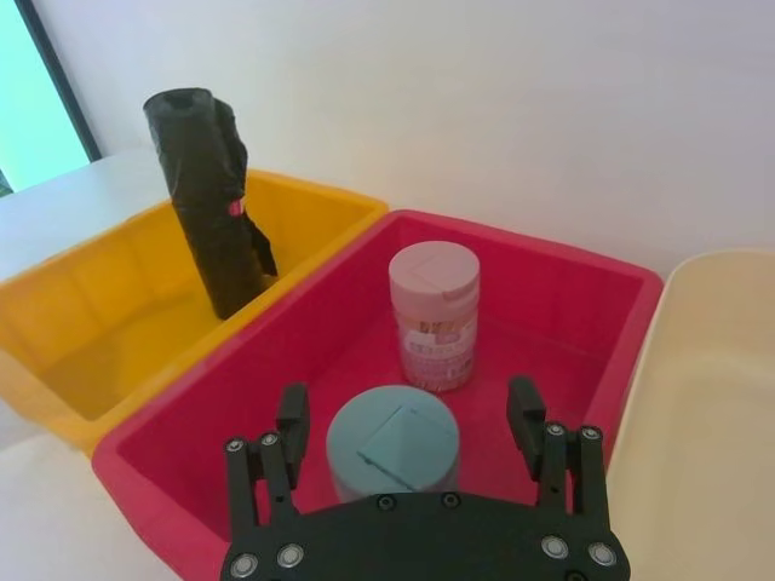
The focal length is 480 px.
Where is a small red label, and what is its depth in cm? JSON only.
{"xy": [234, 208], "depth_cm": 31.2}
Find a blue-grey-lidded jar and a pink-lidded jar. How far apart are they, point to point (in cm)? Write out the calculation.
Blue-grey-lidded jar: at (390, 442), depth ≈ 17.3 cm
Pink-lidded jar: at (435, 309), depth ≈ 24.8 cm
Offset in the image plane ≈ 5.1 cm
Depth offset = 24.8 - 17.3 = 7.5 cm
Distance = √(offset in the image plane² + depth offset²) = √(5.1² + 7.5²) = 9.1 cm
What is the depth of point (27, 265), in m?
0.446
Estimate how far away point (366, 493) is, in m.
0.160
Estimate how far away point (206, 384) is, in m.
0.230
